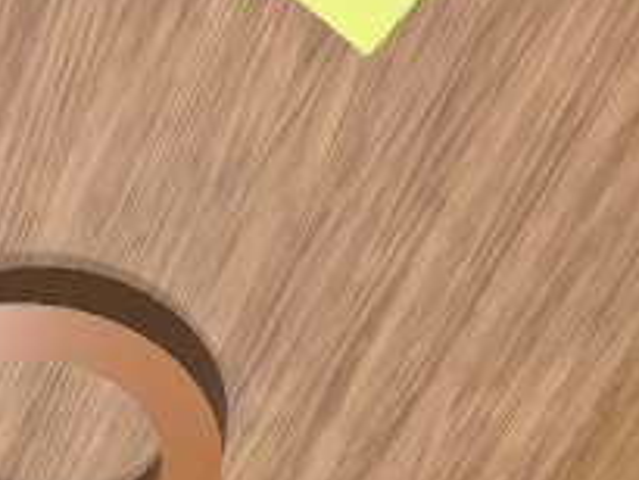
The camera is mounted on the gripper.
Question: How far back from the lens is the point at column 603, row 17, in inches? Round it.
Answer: The camera is 11 inches from the point at column 603, row 17.

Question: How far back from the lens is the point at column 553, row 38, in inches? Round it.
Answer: The camera is 11 inches from the point at column 553, row 38.

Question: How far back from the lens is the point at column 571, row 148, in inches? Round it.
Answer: The camera is 12 inches from the point at column 571, row 148.

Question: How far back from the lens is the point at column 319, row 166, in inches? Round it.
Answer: The camera is 12 inches from the point at column 319, row 166.

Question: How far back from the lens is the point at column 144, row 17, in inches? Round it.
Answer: The camera is 11 inches from the point at column 144, row 17.

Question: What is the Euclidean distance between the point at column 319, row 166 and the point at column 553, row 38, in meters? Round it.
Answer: Looks like 0.08 meters.

